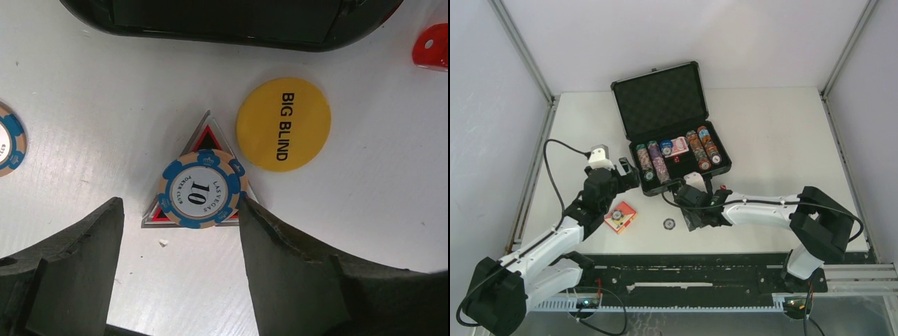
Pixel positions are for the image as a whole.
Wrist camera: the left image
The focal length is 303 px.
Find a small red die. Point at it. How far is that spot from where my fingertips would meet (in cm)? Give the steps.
Where the fingertips would meet: pixel (181, 202), depth ≈ 14.9 cm
Small red die: pixel (445, 46), depth ≈ 12.9 cm
Forward = object depth - fingertip depth = 12.9 - 14.9 = -2.0 cm
Right of the fingertips ≈ 11.4 cm
Down from the fingertips ≈ -6.9 cm
Total distance = √(forward² + right² + down²) = √((-2.0)² + 11.4² + (-6.9)²) = 13.5 cm
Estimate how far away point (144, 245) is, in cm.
17.5
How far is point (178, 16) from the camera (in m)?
0.118
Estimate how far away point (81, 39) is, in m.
0.136
